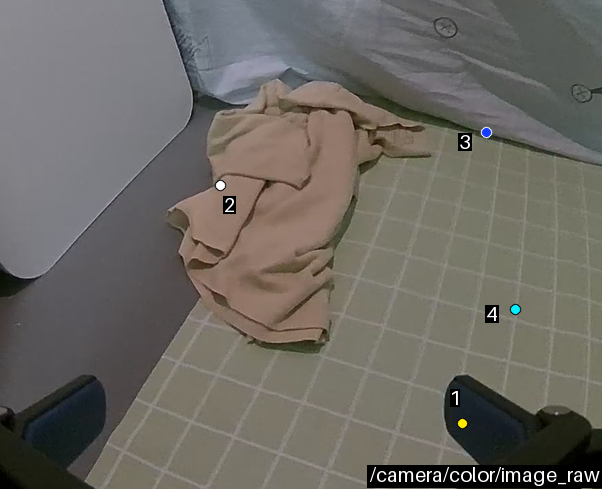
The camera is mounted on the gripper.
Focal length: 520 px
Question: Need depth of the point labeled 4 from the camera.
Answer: 0.437 meters

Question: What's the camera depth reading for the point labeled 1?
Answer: 0.121 meters

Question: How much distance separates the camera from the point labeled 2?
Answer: 0.527 meters

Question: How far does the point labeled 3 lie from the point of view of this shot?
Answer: 0.630 meters

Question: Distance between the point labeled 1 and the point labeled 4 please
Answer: 0.352 meters

